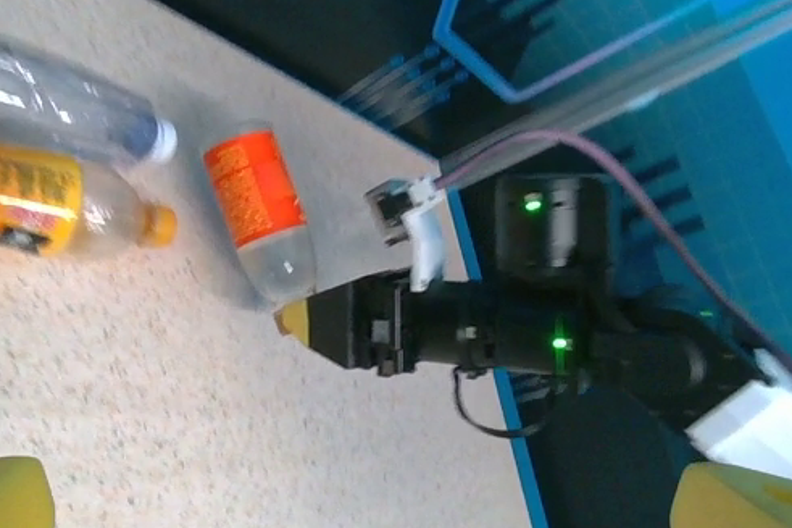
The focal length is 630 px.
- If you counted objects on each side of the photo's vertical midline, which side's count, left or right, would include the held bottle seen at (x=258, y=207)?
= left
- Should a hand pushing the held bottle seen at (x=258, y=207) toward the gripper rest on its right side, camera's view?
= no
